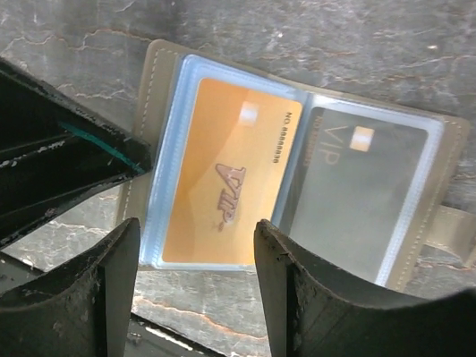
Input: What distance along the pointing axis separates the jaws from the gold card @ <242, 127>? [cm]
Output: About 4 centimeters, forward only.
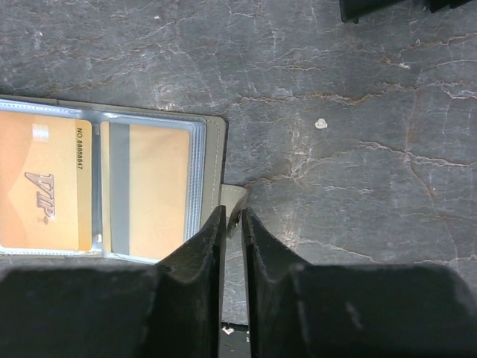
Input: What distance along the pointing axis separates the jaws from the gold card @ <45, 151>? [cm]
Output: About 5 centimeters, forward only.
